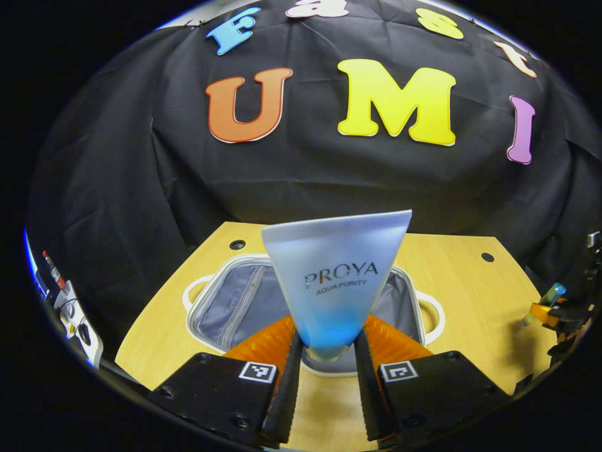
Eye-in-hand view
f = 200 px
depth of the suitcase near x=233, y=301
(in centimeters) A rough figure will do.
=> 36 cm
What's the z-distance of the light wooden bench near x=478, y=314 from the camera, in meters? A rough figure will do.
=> 0.27 m
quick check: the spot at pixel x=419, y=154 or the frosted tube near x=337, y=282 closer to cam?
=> the frosted tube near x=337, y=282
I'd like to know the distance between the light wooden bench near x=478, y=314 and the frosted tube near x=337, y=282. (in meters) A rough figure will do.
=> 0.46 m
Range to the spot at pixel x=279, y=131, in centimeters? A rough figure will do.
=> 54 cm
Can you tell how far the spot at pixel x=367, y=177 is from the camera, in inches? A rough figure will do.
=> 21 in
